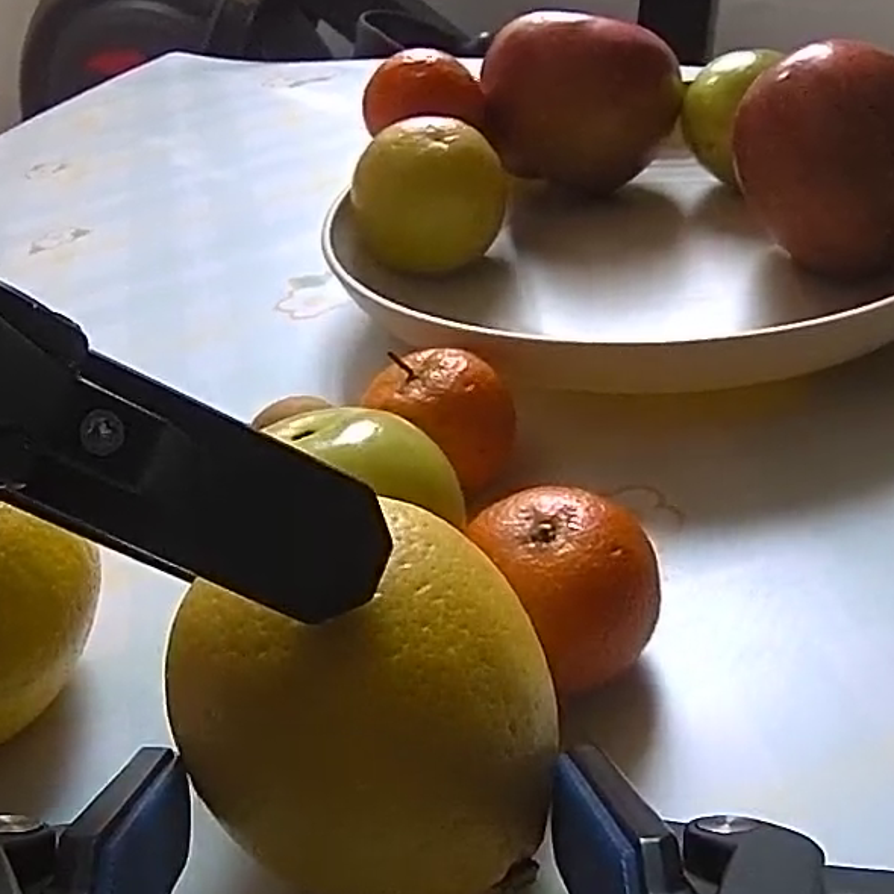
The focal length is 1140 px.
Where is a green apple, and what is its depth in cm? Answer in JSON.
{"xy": [376, 444], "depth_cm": 20.4}
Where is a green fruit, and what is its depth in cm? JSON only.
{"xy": [426, 199], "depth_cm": 31.6}
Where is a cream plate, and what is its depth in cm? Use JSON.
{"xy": [662, 287], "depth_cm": 30.9}
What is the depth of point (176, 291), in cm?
38.2
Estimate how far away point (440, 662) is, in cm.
12.7
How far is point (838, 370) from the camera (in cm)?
26.6
